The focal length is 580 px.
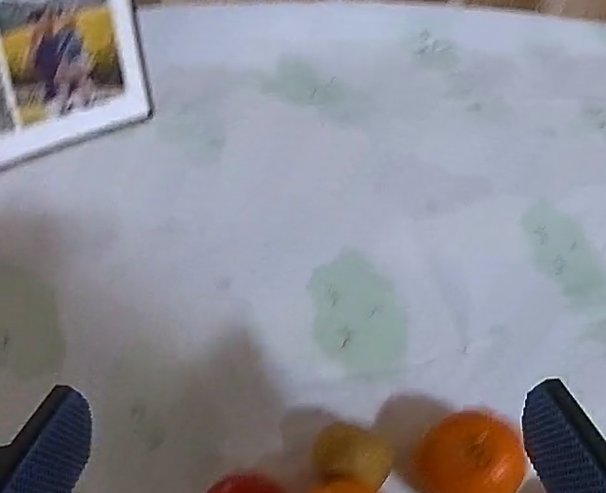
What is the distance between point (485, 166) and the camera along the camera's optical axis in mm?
333

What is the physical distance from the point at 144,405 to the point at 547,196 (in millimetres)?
248

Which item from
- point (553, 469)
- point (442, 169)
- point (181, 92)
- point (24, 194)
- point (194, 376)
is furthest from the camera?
point (181, 92)

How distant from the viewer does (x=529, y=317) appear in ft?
0.842

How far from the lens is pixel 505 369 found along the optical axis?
23.7 centimetres

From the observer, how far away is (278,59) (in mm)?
397

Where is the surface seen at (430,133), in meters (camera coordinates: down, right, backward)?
(-0.070, 0.079, -0.351)

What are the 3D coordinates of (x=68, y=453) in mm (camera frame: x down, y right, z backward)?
(39, -44, -98)

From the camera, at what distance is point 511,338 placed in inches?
9.79

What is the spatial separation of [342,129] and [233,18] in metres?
0.132

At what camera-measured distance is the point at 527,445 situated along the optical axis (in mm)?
108

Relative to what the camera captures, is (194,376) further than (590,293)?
No

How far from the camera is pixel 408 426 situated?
21.7cm

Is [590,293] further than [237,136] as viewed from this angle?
No

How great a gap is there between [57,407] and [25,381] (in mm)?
137

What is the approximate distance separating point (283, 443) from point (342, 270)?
0.092m

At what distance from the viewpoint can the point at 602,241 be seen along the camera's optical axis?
0.297 m

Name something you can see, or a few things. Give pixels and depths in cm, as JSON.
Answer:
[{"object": "small yellow-green fruit", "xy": [353, 452], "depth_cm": 18.6}]
